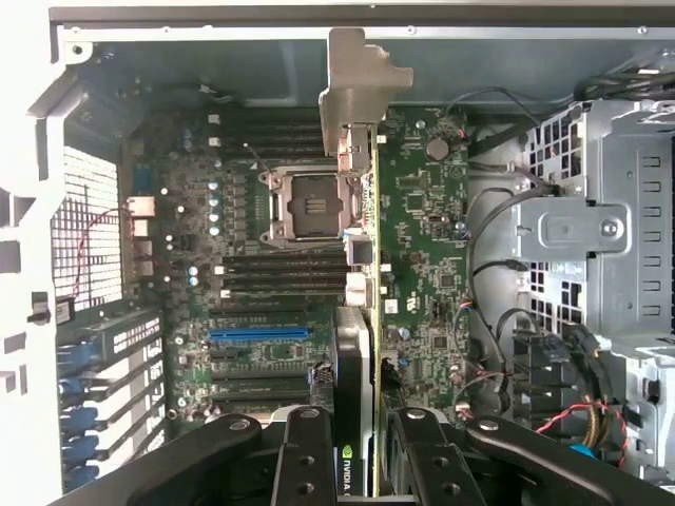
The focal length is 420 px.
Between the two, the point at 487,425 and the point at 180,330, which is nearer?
the point at 487,425

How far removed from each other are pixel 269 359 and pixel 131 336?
0.124 m

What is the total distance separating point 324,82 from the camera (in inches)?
12.95

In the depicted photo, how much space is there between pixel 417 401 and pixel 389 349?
5.6 cm

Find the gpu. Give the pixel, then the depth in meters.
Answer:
[353,349], 0.135 meters

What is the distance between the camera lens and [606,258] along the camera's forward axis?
1.033ft

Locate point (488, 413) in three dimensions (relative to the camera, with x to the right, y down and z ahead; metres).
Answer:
(0.145, 0.149, 0.393)

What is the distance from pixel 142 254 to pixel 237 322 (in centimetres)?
10.3

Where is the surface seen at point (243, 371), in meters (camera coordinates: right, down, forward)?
(-0.087, 0.106, 0.387)

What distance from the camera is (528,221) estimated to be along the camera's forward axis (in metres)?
0.311

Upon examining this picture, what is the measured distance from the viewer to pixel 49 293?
0.233 meters

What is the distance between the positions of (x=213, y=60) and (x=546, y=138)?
286mm

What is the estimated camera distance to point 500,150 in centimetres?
40.7

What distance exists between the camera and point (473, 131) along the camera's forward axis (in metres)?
0.401

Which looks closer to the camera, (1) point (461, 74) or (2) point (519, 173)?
(1) point (461, 74)

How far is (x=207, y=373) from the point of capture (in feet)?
1.269

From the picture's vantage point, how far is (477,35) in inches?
9.39

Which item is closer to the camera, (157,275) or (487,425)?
(487,425)
